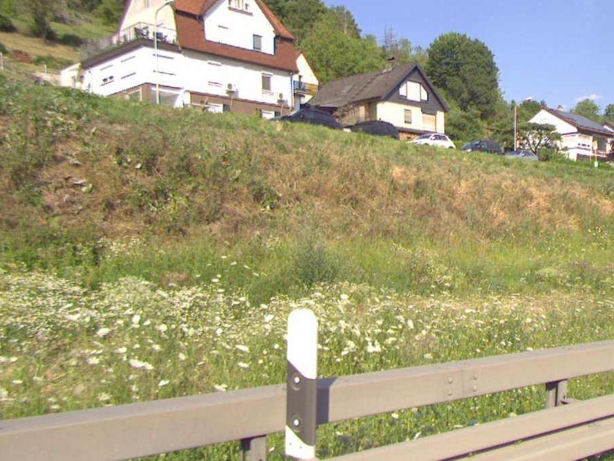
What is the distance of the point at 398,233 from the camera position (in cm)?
2116

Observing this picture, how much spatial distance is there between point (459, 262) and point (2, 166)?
11761 millimetres

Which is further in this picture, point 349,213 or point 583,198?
point 583,198

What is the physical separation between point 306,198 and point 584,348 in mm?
13711

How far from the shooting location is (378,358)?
22.2 ft

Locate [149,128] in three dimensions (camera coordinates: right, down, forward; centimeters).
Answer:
(-454, -287, 2091)

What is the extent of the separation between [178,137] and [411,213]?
8.37m

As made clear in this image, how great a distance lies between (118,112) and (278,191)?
5.77 metres

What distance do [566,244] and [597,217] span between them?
7.42 m

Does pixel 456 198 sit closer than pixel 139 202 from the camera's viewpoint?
No

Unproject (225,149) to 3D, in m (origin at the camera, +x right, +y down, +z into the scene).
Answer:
(-2.37, -2.35, 21.11)

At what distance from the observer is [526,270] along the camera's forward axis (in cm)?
2011

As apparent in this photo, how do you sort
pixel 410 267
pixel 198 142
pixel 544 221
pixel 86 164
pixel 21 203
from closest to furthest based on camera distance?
pixel 21 203 → pixel 86 164 → pixel 410 267 → pixel 198 142 → pixel 544 221

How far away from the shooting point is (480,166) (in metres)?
34.4

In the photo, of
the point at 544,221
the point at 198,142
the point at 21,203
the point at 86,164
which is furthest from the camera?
the point at 544,221

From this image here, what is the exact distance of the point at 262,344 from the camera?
617cm

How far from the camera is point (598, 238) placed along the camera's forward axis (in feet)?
96.2

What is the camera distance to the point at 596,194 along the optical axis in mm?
38120

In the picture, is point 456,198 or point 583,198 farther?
point 583,198

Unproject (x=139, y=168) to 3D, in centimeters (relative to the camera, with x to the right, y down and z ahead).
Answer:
(-387, -139, 1674)

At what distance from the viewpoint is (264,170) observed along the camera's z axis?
20914 mm

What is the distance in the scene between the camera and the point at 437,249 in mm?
18898

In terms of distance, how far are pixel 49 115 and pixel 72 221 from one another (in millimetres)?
4953
